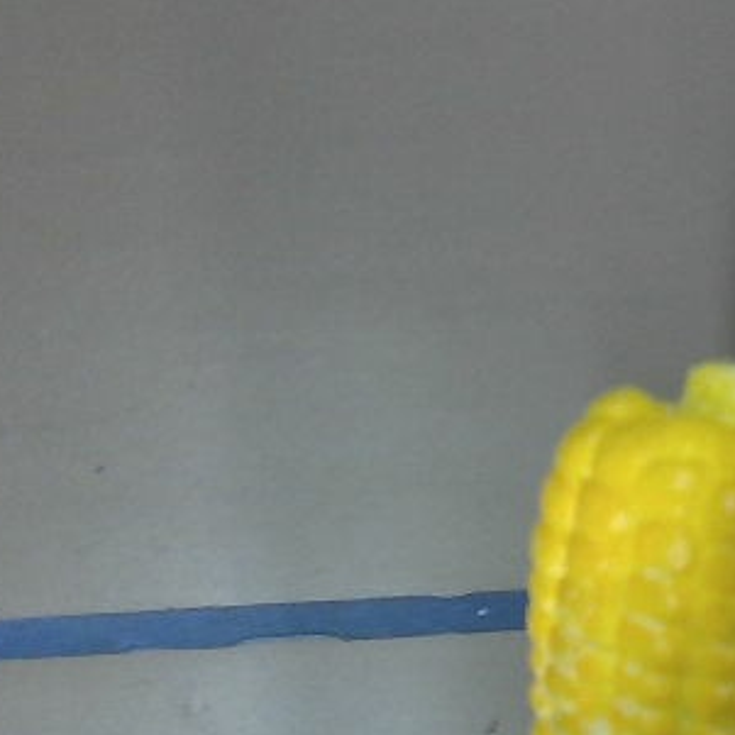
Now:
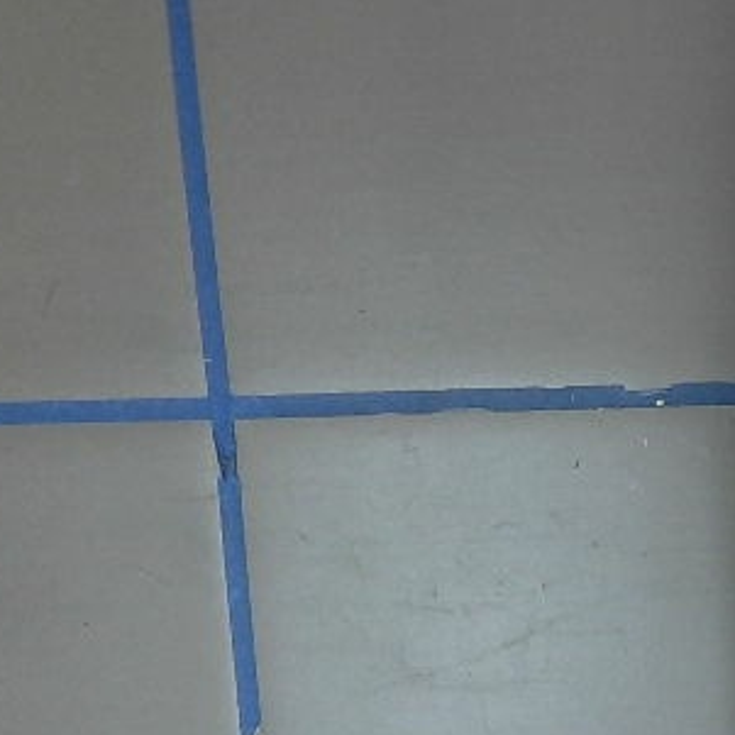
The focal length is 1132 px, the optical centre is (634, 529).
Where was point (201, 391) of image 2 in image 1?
out of view
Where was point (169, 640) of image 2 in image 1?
out of view
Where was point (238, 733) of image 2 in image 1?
out of view
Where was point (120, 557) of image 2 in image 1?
out of view
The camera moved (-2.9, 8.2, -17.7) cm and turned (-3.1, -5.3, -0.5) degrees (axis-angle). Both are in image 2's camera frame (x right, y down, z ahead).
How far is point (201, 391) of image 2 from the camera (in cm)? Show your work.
Same point in image 1: out of view, so can't triangulate
Depth ~ 49.4 cm
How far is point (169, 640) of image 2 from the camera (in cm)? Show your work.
Same point in image 1: out of view, so can't triangulate
Depth ~ 51.7 cm
